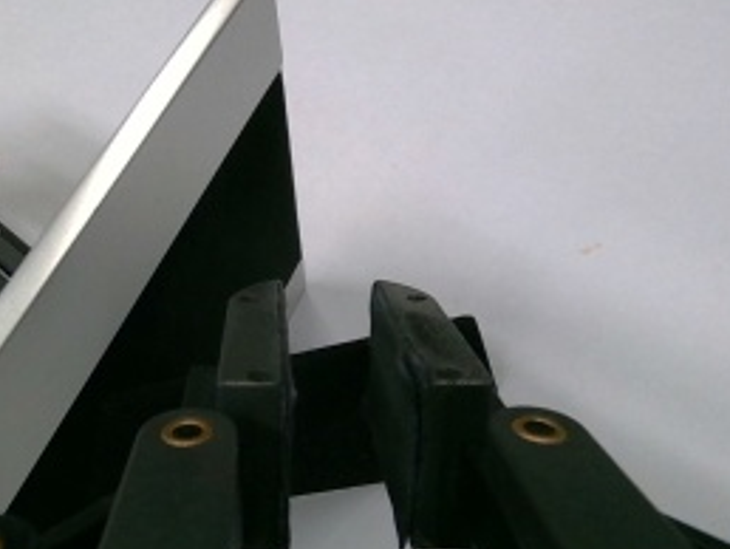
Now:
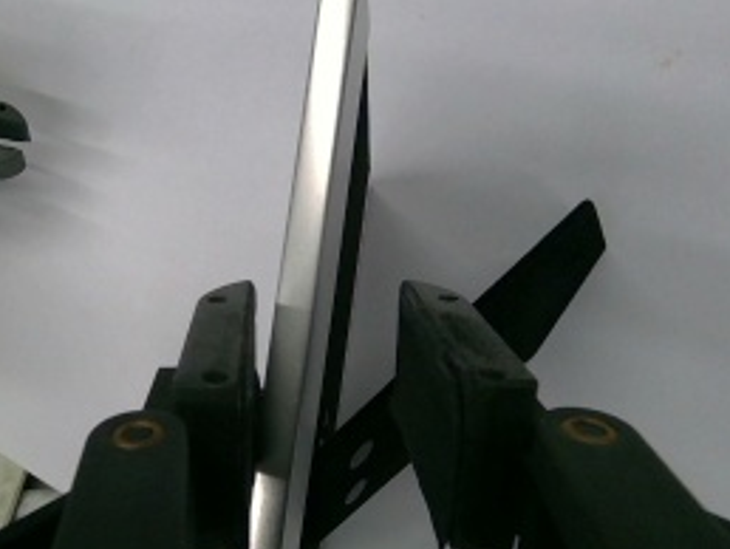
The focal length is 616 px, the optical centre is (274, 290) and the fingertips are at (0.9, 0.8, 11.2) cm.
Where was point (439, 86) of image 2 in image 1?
[393, 222]
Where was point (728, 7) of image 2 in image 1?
[646, 220]
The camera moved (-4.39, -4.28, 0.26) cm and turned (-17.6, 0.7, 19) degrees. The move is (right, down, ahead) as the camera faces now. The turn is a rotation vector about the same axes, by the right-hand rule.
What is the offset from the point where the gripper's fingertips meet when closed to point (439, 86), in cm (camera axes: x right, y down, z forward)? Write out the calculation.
Same point in image 1: (393, 222)
Lens distortion: small
Without the rotation = (393, 222) rotated by (17.6, -0.7, -19) degrees = (332, -18)
Disparity in x = 332 − 439 = -107 px
Pixels from centre = 332 − 274 = 58 px
Depth = (focal length × move right − pixels from centre × move ahead) ÷ disparity = (616 × (-4.39) − 58 × 0.26) ÷ (-107) = (-2704.24 − 15.08) ÷ (-107) = -2719.32 ÷ (-107) = 25.4 cm
Right of the camera = (x − centre x) × depth ÷ focal length = (439 − 274) × 25.4 ÷ 616 = 6.8 cm
Down from the camera = (y − centre y) × depth ÷ focal length = (86 − 290) × 25.4 ÷ 616 = -8.4 cm
From the fingertips = (right, down, depth) − fingertips = (6.8, -8.4, 25.4) − (0.9, 0.8, 11.2) = (5.9, -9.2, 14.2) cm
Between the fingers? no
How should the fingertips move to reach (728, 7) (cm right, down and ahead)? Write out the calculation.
Same point in image 1: (646, 220)
Lens distortion: small
Without the rotation = (646, 220) rotated by (17.6, -0.7, -19) degrees = (599, -117)
Disparity in x = 599 − 728 = -129 px
Pixels from centre = 599 − 274 = 325 px
Depth = (focal length × move right − pixels from centre × move ahead) ÷ disparity = (616 × (-4.39) − 325 × 0.26) ÷ (-129) = (-2704.24 − 84.5) ÷ (-129) = -2788.74 ÷ (-129) = 21.6 cm
Right of the camera ≈ 16.1 cm
Down from the camera ≈ -10.1 cm
From the fingertips = (right, down, depth) − fingertips = (16.1, -10.1, 21.6) − (0.9, 0.8, 11.2) = (15.2, -10.9, 10.4) cm
Between the fingers? no
